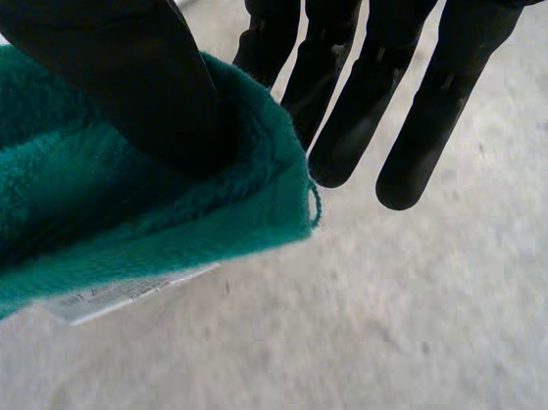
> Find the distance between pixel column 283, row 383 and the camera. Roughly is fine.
Estimated at 61cm.
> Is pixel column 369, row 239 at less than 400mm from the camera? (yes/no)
No
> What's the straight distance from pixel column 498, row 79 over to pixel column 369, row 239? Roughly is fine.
The distance is about 45cm.
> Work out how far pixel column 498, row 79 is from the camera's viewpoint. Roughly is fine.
I'd say 78cm.
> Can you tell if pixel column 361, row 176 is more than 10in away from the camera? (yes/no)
Yes
